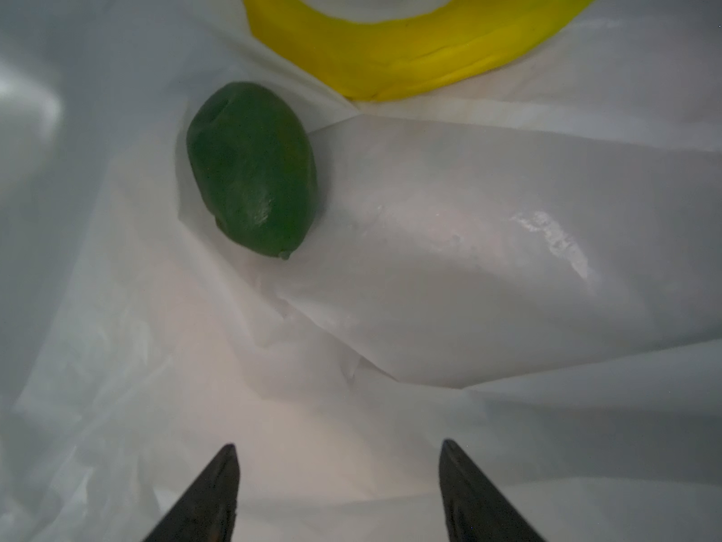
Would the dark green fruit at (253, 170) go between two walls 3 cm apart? nope
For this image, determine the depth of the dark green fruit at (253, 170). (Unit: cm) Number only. 14.2
